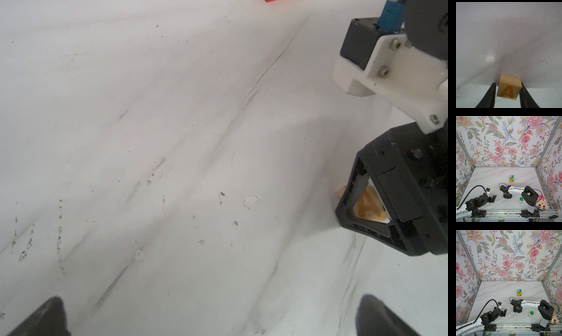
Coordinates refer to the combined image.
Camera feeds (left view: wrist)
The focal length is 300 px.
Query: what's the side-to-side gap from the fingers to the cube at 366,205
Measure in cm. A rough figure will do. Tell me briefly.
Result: Approximately 13 cm right.
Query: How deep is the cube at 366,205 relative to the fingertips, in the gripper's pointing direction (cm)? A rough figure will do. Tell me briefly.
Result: The cube at 366,205 is 14 cm ahead.
